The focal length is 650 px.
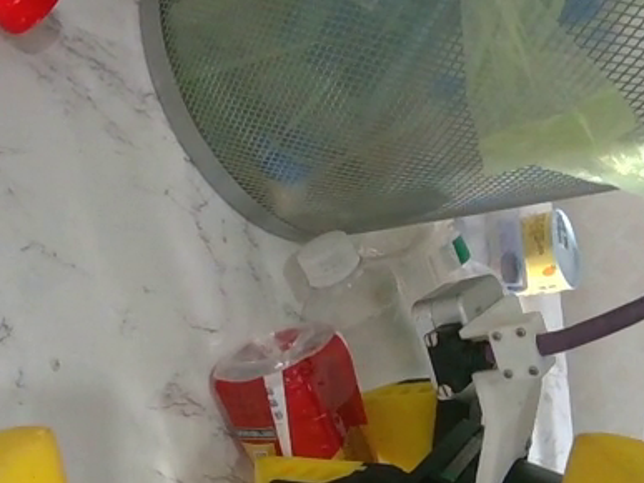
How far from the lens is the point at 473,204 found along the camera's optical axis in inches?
11.79

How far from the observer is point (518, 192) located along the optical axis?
0.930 feet

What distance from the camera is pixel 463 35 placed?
0.222 m

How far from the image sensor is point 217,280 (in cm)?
33.3

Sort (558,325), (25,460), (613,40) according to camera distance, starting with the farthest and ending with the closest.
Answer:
(558,325) > (613,40) > (25,460)

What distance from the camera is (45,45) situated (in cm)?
28.0

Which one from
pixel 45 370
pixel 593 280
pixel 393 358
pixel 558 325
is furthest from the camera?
pixel 593 280

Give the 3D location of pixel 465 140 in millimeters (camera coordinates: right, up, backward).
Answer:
(56, 40, -260)

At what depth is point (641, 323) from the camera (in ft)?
2.492

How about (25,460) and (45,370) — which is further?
(45,370)

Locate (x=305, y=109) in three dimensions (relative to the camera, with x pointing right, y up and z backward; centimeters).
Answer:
(-0.7, 5.6, -28.0)

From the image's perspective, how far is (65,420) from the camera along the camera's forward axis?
0.830 ft

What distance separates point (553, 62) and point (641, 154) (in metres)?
0.044

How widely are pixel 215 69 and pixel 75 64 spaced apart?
6.3 cm

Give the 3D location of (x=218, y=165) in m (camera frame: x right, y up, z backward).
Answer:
(-0.051, 0.037, -0.321)

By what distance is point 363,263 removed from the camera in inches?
14.98

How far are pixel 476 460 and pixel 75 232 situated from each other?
0.622ft

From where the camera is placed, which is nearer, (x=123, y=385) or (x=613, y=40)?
(x=613, y=40)

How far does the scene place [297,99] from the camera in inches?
10.96

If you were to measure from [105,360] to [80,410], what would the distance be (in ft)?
0.076

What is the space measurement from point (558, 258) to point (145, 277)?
1.330 ft

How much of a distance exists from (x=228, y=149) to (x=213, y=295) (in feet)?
0.244

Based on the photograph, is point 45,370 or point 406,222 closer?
point 45,370
